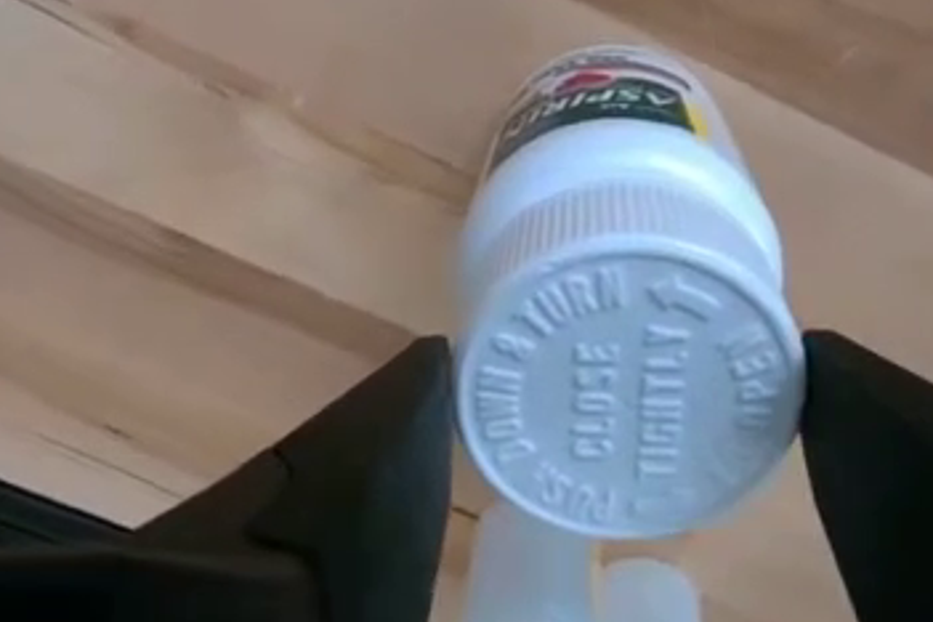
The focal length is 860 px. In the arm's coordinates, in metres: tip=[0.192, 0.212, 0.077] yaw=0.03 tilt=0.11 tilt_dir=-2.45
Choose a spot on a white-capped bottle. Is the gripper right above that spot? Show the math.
White-capped bottle: at (623, 368)
Going straight down, the gripper lands at: (639, 367)
Offset right in the picture: about -0.002 m
Offset up in the picture: about 0.005 m
Picture right, in the arm's axes = (cos(yaw), sin(yaw)) = (cos(0.03), sin(0.03)) = (1.000, 0.030)
Picture up, in the arm's axes = (-sin(yaw), cos(yaw)) = (-0.030, 1.000)
Move = offset right * picture right + offset up * picture up = -0.002 * (1.000, 0.030) + 0.005 * (-0.030, 1.000) = (-0.002, 0.005) m
Target = tip + move = (0.192, 0.212) + (-0.002, 0.005) = (0.190, 0.217) m
Distance to move = sqrt((-0.002)^2 + 0.005^2) = 0.005 m
Lined up (within 0.02 m)? 0.005 < 0.02, so yes
